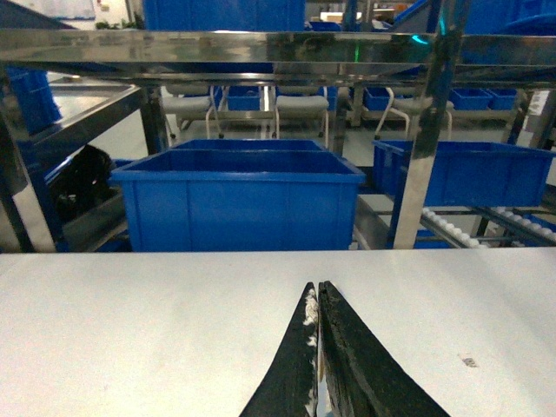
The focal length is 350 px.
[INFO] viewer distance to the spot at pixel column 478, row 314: 19.5 in
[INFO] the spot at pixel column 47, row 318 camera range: 18.7 in
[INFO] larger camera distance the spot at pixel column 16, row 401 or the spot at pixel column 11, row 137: the spot at pixel column 11, row 137
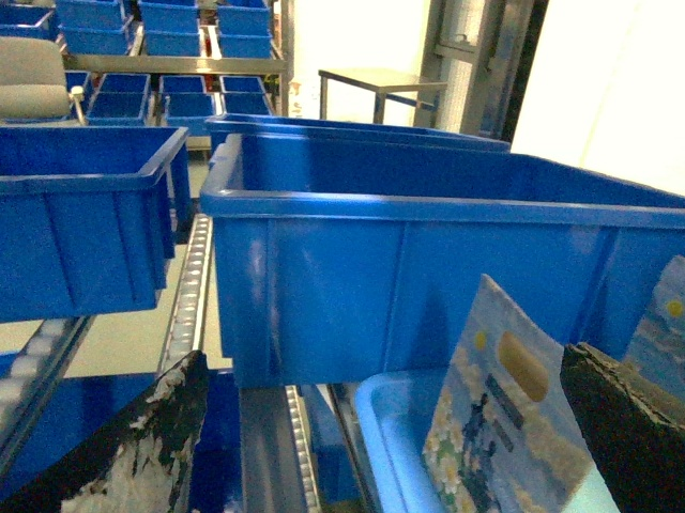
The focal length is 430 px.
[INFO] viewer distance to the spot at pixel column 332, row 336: 13.9 in
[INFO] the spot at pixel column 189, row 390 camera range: 3.4 in
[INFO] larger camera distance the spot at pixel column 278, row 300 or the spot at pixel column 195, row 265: the spot at pixel column 195, row 265
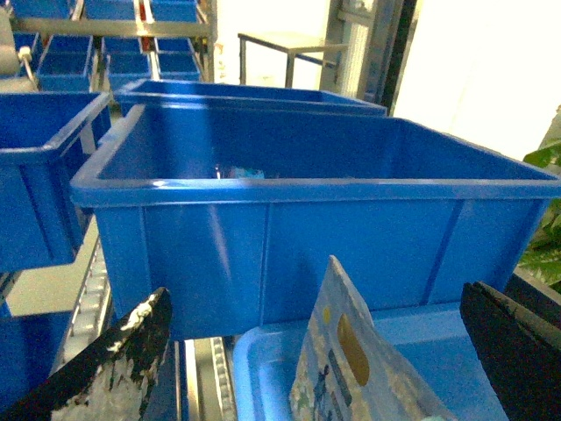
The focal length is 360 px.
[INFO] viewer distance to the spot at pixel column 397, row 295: 15.2 in
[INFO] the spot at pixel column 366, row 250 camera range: 13.5 in
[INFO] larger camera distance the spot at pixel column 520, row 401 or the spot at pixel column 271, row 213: the spot at pixel column 271, row 213
